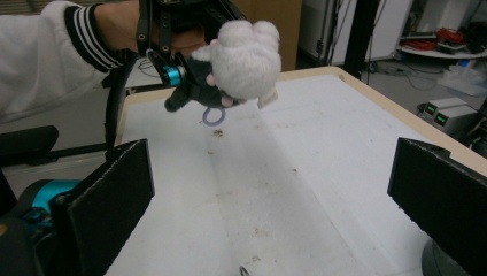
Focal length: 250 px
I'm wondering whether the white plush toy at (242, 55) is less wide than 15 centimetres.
yes

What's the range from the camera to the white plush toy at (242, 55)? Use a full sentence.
Seen from the camera, the white plush toy at (242, 55) lies at a depth of 16.5 centimetres.

